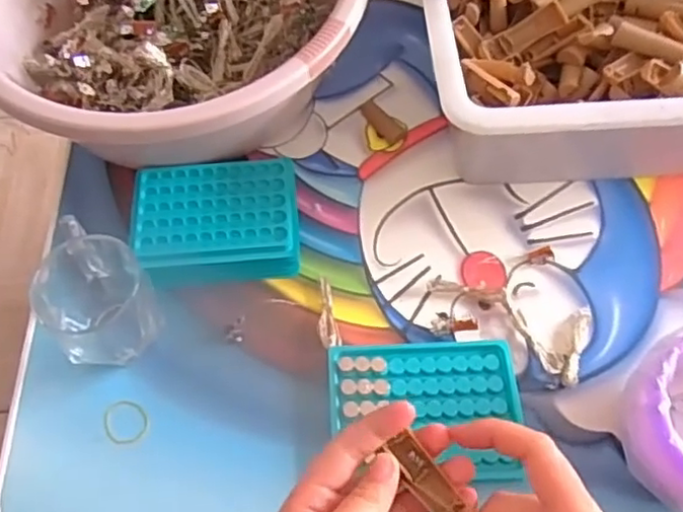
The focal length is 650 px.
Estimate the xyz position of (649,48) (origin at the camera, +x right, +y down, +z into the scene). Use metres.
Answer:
(0.219, -0.149, 0.466)

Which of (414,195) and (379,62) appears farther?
(379,62)

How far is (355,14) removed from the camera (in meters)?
0.489

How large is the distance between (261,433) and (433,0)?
0.354 m

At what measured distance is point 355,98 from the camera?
0.602 metres

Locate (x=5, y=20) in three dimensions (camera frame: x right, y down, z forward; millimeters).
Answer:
(-288, -201, 528)

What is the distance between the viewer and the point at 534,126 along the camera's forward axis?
17.65 inches

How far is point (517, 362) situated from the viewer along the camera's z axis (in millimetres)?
495

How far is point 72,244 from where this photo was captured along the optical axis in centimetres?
44.5

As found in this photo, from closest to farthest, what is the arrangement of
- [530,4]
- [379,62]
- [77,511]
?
[77,511] < [530,4] < [379,62]

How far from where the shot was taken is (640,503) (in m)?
0.457

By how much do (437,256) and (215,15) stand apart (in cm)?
27.6

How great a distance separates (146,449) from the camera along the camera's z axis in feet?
1.528

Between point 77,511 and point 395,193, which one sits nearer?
point 77,511

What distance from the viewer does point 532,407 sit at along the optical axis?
482mm

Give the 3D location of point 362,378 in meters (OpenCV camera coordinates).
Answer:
(0.014, 0.087, 0.473)

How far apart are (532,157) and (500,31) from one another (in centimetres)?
11.3

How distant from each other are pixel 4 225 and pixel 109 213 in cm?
72.1

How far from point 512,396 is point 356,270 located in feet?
0.491

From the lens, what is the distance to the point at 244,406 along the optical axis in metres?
0.481

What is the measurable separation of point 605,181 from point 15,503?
0.521m

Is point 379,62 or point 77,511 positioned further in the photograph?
point 379,62

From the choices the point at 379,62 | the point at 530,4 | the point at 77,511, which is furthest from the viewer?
the point at 379,62
